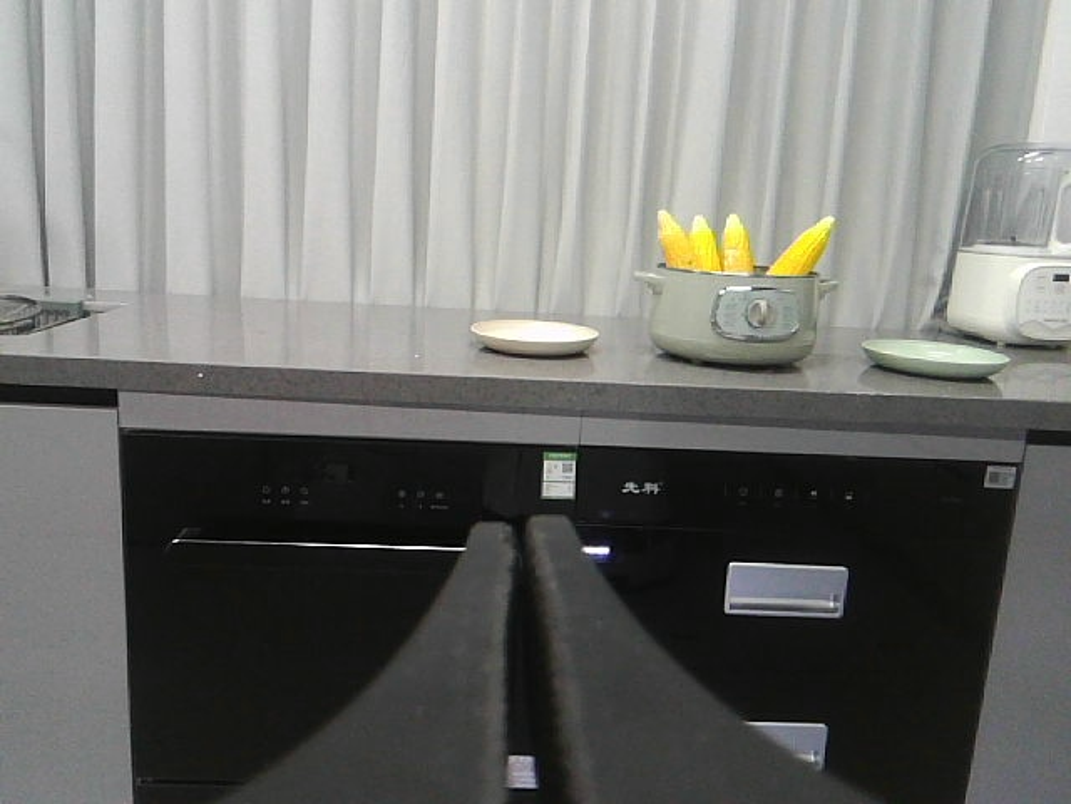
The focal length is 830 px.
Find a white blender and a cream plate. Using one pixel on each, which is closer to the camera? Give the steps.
White blender: at (1009, 297), depth ≈ 148.1 cm
Cream plate: at (514, 335), depth ≈ 127.7 cm
Depths: 127.7 < 148.1
Closer: cream plate
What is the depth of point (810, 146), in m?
1.62
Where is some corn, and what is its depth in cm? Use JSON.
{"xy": [800, 255], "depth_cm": 121.5}
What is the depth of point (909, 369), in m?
1.18
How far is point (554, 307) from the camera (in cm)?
166.0
